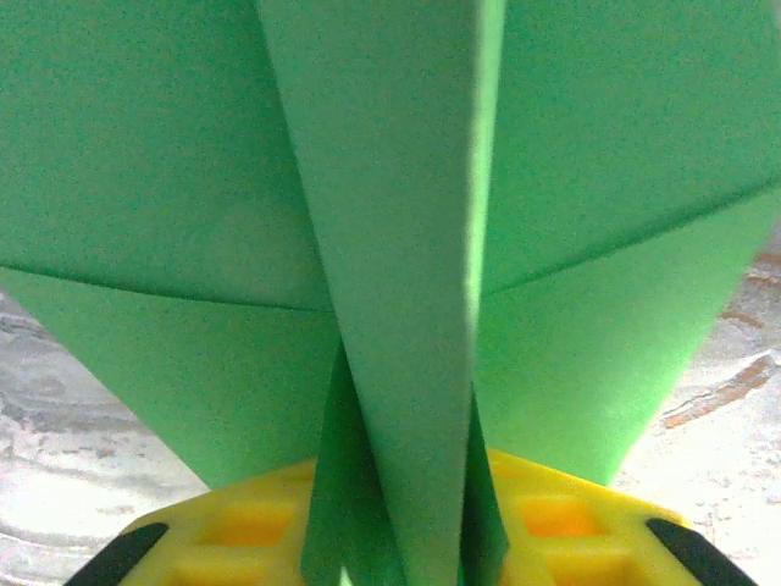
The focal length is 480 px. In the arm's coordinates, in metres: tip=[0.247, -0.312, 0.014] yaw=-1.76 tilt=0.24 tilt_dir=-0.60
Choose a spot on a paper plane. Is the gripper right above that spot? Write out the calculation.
Paper plane: pixel (391, 244)
Where the gripper would land: (403, 473)
Gap right in the picture ≈ -0.004 m
Gap up in the picture ≈ 0.049 m
Picture right, in the arm's axes = (cos(yaw), sin(yaw)) = (cos(-1.76), sin(-1.76)) = (-0.188, -0.982)
Picture up, in the arm's axes = (-sin(yaw), cos(yaw)) = (0.982, -0.188)
Move = gap right × picture right + gap up × picture up = -0.004 × (-0.188, -0.982) + 0.049 × (0.982, -0.188) = (0.049, -0.005) m
Goal = tip + move = (0.247, -0.312) + (0.049, -0.005) = (0.296, -0.317) m
Distance to move = √(0.049² + (-0.005)²) = 0.049 m
Lined up (within 0.02 m)? 0.049 ≥ 0.02, so no
